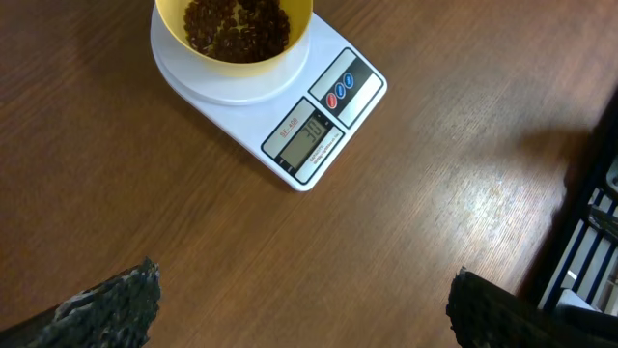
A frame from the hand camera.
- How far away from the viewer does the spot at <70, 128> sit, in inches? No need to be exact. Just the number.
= 11
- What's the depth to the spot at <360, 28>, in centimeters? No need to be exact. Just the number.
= 35
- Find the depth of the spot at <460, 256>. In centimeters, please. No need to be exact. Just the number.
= 33
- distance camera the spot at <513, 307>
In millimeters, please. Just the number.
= 71
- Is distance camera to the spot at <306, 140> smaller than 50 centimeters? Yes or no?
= yes
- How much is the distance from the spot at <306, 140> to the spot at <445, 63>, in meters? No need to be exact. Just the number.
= 0.20
